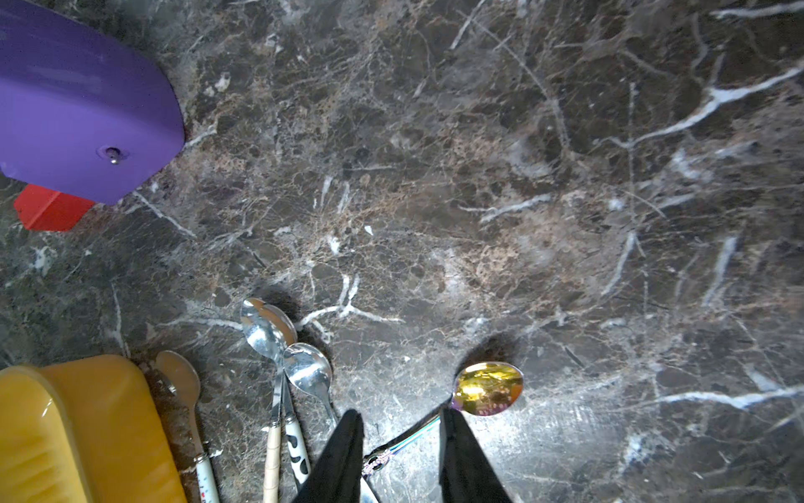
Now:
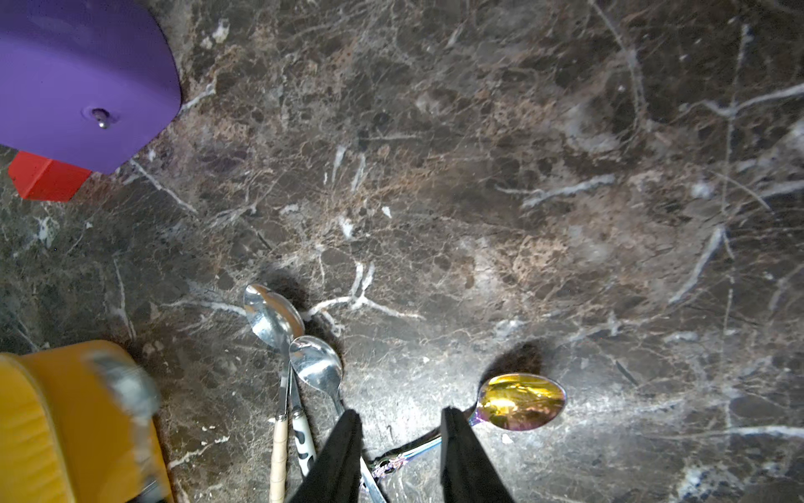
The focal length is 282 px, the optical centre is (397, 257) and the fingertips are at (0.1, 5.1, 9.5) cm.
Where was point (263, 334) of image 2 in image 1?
[257, 345]
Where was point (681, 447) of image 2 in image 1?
[623, 418]
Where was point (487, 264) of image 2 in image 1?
[455, 271]
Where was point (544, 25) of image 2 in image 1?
[488, 81]
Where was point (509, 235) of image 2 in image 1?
[471, 246]
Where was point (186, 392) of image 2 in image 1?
[179, 410]
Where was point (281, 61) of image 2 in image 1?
[275, 106]
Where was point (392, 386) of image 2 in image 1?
[378, 385]
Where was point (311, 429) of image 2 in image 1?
[303, 434]
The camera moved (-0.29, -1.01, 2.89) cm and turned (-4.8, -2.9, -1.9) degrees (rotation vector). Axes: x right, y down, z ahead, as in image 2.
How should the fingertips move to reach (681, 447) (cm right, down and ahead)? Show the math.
In image 1: (623, 418)
Lens distortion: small
Corrected for the turn = (623, 418) rotated by (4.8, 2.9, 1.9) degrees = (631, 401)
Disparity in x = 631 - 681 = -50 px
Pixels from centre = 631 - 397 = 234 px
Depth = (focal length · move right - pixels from centre · move ahead) / disparity = (282 · (-0.29) - 234 · 2.89) / (-50) = (-81.78 - 676.26) / (-50) = -758.04 / (-50) = 15.2 cm
Right of the camera ≈ 15.4 cm
Down from the camera ≈ 9.6 cm
Offset = (right, down, depth) - fingertips = (15.4, 9.6, 15.2) - (0.1, 5.1, 9.5) = (15.3, 4.5, 5.7) cm
Between the fingers? no
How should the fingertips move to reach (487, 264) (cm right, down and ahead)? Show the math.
In image 1: (455, 271)
Lens distortion: small
Corrected for the turn = (455, 271) rotated by (4.8, 2.9, 1.9) degrees = (470, 250)
Disparity in x = 470 - 487 = -17 px
Pixels from centre = 470 - 397 = 73 px
Depth = (focal length · move right - pixels from centre · move ahead) / disparity = (282 · (-0.29) - 73 · 2.89) / (-17) = (-81.78 - 210.97) / (-17) = -292.75 / (-17) = 17.2 cm
Right of the camera = (x - centre x) · depth / focal length = (487 - 397) · 17.2 / 282 = 5.5 cm
Down from the camera = (y - centre y) · depth / focal length = (264 - 257) · 17.2 / 282 = 0.4 cm
Offset = (right, down, depth) - fingertips = (5.5, 0.4, 17.2) - (0.1, 5.1, 9.5) = (5.4, -4.7, 7.7) cm
Between the fingers? no
